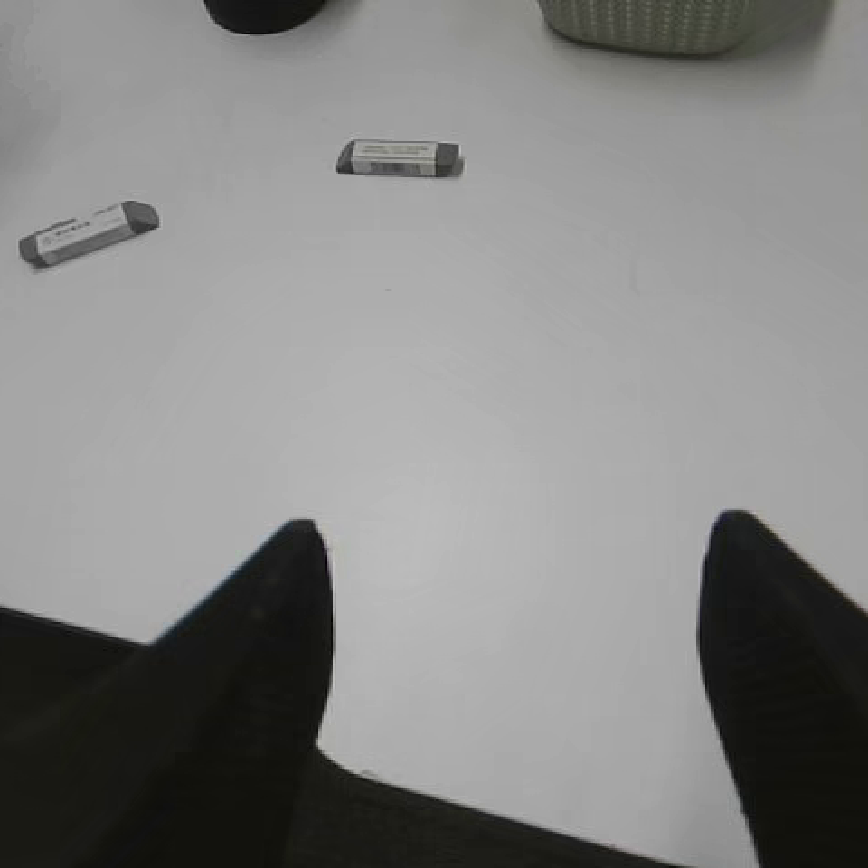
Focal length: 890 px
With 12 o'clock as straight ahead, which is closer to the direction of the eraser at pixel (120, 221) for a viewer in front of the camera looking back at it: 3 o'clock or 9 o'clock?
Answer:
3 o'clock
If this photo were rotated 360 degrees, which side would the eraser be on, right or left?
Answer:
left
